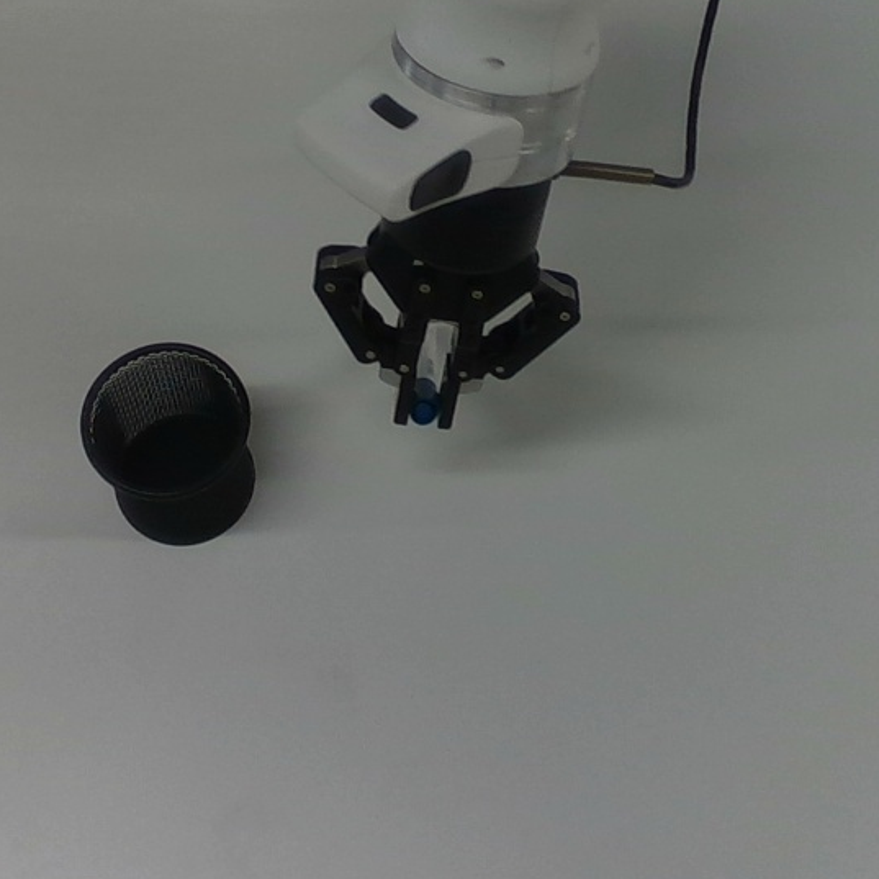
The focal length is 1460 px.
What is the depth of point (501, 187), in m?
0.644
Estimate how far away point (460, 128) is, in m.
0.591
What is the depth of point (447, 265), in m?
0.661
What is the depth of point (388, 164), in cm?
58.3
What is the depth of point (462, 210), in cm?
63.9
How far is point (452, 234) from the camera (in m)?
0.649
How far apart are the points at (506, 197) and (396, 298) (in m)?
0.096
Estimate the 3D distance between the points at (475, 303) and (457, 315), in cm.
2.0
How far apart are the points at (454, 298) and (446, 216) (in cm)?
7.4
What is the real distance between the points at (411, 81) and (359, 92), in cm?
2.2
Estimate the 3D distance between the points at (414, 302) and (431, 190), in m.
0.115
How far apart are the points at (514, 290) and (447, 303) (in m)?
0.033
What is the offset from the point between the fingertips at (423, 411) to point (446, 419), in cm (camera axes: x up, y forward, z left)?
-0.4, -1.2, -1.2
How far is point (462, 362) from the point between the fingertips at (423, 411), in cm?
5.4
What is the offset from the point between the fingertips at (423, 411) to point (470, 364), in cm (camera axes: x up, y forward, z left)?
2.6, -4.1, -2.4
